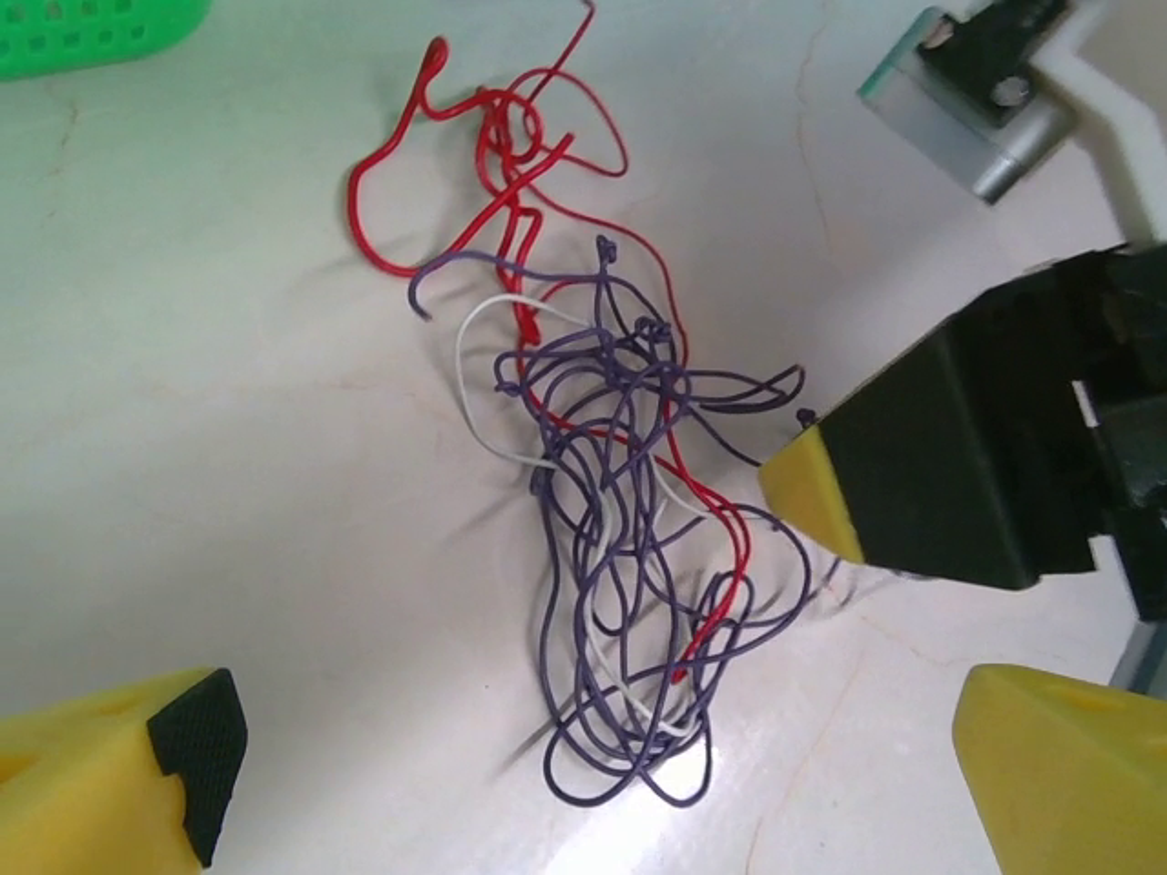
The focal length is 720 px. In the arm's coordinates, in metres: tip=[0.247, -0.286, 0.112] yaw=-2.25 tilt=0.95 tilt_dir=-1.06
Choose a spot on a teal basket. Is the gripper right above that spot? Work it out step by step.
Teal basket: at (46, 35)
Going straight down, the gripper lands at: (414, 723)
Offset right in the image ≈ -0.105 m
Offset up in the image ≈ 0.145 m
Image right, in the arm's axes = (cos(yaw), sin(yaw)) = (cos(-2.25), sin(-2.25)) = (-0.628, -0.778)
Image up, in the arm's axes = (-sin(yaw), cos(yaw)) = (0.778, -0.628)
Move = offset right × image right + offset up × image up = -0.105 × (-0.628, -0.778) + 0.145 × (0.778, -0.628) = (0.179, -0.009) m
Goal = tip + move = (0.247, -0.286) + (0.179, -0.009) = (0.426, -0.295) m
Distance to move = √(0.179² + (-0.009)²) = 0.179 m
Lined up (within 0.02 m)? 0.179 ≥ 0.02, so no
